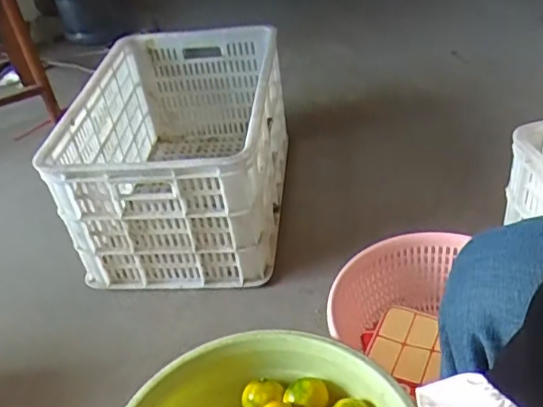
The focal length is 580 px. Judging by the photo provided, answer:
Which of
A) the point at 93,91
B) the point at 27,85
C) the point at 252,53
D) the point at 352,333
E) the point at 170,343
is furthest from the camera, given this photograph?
the point at 27,85

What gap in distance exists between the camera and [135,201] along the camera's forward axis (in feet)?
3.09

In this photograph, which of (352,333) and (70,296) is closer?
(352,333)

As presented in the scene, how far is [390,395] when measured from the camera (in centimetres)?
69.6

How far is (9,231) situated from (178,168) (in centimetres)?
49.8

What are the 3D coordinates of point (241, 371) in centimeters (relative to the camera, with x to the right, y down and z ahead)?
(-4.2, 23.2, 79.7)

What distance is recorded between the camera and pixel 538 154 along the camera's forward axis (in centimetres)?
78.9

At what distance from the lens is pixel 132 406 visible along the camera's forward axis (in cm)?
71.2

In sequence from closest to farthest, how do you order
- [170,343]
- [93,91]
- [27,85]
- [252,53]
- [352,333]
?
[352,333], [170,343], [93,91], [252,53], [27,85]

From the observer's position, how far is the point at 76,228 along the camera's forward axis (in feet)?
3.24

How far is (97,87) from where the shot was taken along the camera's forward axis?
1.14 meters

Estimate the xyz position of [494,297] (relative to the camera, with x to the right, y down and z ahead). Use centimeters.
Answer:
(13.3, 5.6, 34.3)

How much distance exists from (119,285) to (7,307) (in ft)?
0.67

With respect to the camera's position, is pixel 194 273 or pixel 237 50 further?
pixel 237 50

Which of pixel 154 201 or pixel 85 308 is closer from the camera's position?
pixel 154 201

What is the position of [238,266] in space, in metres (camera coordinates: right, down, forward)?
(-0.058, 0.112, 1.024)

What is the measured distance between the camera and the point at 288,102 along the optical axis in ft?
5.55

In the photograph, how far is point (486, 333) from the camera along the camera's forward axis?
344 mm

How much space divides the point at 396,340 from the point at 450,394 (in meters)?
0.61

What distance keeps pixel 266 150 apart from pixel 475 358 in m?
0.74

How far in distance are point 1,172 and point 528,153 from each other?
1.19 m

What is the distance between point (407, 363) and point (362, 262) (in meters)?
0.17

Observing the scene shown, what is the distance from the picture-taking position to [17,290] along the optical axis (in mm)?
1078
